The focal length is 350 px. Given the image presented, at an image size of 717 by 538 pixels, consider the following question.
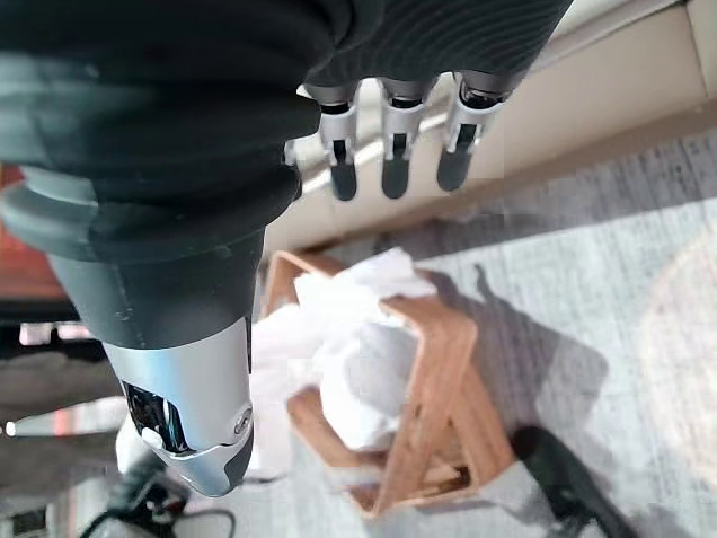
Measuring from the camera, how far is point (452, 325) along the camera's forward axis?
450 millimetres

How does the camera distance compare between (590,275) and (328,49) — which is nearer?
(328,49)

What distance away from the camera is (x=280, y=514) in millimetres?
1047

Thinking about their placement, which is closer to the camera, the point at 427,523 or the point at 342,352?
the point at 342,352

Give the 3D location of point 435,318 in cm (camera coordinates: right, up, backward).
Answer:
(9.6, -6.2, -44.9)

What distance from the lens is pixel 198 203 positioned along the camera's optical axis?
0.052 meters

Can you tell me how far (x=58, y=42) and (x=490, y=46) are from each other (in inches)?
3.45

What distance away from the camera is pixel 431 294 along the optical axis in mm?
535

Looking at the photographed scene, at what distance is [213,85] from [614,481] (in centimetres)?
64.5

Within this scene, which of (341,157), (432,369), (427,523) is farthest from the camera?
(427,523)

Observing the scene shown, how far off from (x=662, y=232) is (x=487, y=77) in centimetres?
49.1

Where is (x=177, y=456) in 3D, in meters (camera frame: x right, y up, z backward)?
(-0.041, -0.042, -0.078)

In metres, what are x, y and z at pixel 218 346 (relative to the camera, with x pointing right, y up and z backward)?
(-0.028, -0.015, -0.069)

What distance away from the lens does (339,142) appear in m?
0.150

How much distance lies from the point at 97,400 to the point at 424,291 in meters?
1.070

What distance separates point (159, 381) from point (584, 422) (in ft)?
1.960

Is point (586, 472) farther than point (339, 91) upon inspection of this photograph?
Yes

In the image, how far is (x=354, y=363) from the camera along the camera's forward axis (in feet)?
1.663

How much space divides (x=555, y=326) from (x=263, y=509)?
1.078 m

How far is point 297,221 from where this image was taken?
602 millimetres

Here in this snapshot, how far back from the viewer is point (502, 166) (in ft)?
1.259

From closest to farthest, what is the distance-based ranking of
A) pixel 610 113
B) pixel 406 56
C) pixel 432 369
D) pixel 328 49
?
pixel 328 49
pixel 406 56
pixel 610 113
pixel 432 369

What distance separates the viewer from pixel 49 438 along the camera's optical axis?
891 mm
